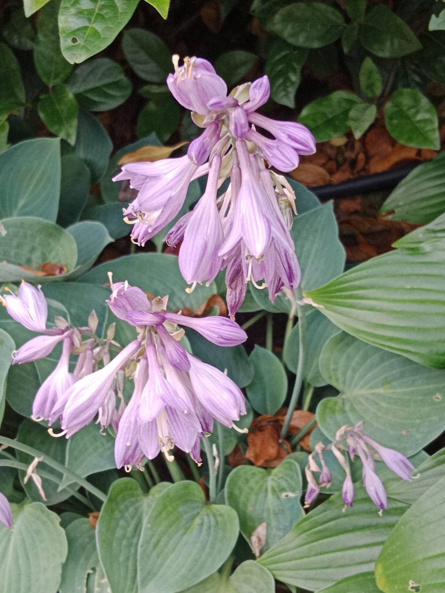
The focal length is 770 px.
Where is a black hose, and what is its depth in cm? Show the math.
Location: (364, 183)
Endpoints: (316, 195), (420, 163)
Apparent span = √((420 − 316)² + (195 − 163)²) = 109 px
Real span ≈ 11.7 cm
Distance from the camera = focal length × real span ÷ apparent span = 770 × 11.7 ÷ 109 = 82.7 cm
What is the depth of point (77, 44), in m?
0.471
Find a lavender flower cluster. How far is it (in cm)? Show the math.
Location: (245, 198)
Endpoints: (206, 61), (233, 315)
Apparent span = √((233 − 206)² + (315 − 61)²) = 255 px
Real span ≈ 14.1 cm
Distance from the camera = focal length × real span ÷ apparent span = 770 × 14.1 ÷ 255 = 42.6 cm
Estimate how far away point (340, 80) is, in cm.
90.0
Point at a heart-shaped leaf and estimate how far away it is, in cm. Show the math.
Location: (266, 499)
Endpoints: (252, 466), (282, 537)
Apparent span = √((282 − 252)² + (537 − 466)²) = 77 px
Real span ≈ 6.3 cm
Distance from the camera = focal length × real span ÷ apparent span = 770 × 6.3 ÷ 77 = 63.0 cm
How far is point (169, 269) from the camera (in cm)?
69.4
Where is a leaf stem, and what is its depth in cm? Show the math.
Location: (300, 361)
Endpoints: (285, 437), (300, 286)
Apparent span = √((300 − 285)² + (437 − 286)²) = 152 px
Real span ≈ 12.8 cm
Distance from the camera = focal length × real span ÷ apparent span = 770 × 12.8 ÷ 152 = 64.8 cm
